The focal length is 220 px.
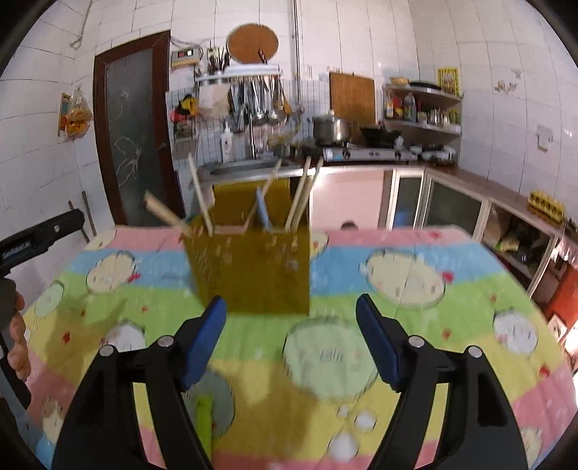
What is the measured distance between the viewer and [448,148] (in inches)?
57.56

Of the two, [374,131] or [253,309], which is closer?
[253,309]

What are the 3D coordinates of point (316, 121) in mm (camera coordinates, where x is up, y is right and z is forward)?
(720, 168, 1243)

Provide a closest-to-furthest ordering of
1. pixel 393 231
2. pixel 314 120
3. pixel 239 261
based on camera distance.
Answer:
pixel 239 261 → pixel 393 231 → pixel 314 120

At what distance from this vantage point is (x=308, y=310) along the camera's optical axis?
28.5 cm

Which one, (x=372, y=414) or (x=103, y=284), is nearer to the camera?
(x=372, y=414)

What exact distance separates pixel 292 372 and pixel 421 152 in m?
2.058

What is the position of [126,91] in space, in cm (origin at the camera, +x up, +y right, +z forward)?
(105.0, -117.3, 100.6)

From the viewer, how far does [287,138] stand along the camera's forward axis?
4.904ft

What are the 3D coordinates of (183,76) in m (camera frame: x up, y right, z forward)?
(1.105, -0.730, 1.097)

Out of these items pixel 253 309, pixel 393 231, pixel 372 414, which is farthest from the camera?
pixel 393 231

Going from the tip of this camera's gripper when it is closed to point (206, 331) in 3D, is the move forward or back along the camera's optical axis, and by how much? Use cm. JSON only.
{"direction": "back", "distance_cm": 4.2}

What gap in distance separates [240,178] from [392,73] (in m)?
1.766

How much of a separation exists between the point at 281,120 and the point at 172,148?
2.626 feet

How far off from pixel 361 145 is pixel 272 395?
4.887ft

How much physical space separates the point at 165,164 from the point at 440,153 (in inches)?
83.89

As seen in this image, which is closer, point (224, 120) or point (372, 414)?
point (372, 414)

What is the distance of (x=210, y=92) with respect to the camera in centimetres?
110.2

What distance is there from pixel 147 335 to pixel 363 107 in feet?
6.424

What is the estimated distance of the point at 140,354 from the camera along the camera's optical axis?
64mm

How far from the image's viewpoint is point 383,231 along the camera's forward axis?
0.459 metres

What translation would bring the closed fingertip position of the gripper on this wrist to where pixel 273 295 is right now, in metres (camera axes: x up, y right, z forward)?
(-0.036, -0.022, 0.145)

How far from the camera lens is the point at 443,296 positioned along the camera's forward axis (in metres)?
0.278

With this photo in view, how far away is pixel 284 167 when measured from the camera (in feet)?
3.827

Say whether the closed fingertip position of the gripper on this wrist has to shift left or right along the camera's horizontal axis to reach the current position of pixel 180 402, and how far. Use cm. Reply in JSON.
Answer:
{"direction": "left", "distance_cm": 3.3}

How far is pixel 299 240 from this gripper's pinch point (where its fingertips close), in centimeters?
11.5

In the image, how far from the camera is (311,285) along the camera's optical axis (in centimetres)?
34.1
